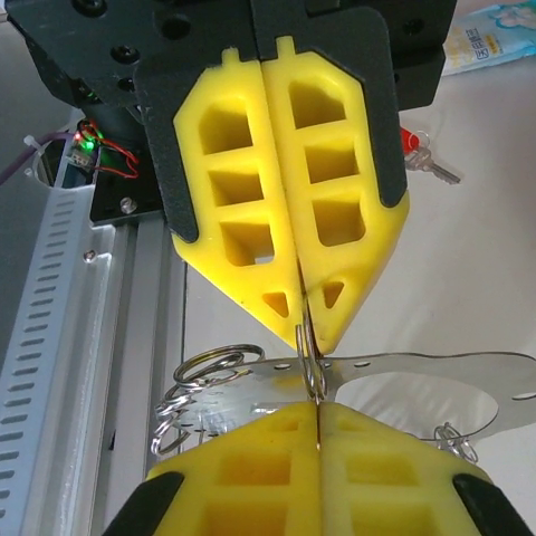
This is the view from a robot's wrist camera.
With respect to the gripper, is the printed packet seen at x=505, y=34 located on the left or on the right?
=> Right.
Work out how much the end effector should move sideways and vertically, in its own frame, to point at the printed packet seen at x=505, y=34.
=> 17cm to the right and 8cm up.
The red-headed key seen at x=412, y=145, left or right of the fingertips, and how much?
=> 8cm to the right.
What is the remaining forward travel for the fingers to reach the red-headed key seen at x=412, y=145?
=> 30cm.
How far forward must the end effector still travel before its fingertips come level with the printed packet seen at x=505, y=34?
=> 38cm.
